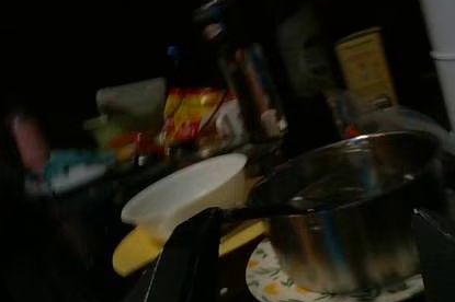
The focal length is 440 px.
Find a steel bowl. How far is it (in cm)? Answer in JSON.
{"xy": [359, 187], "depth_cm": 40.0}
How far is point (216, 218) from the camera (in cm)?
10.2
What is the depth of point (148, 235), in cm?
49.6
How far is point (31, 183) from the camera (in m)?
0.949
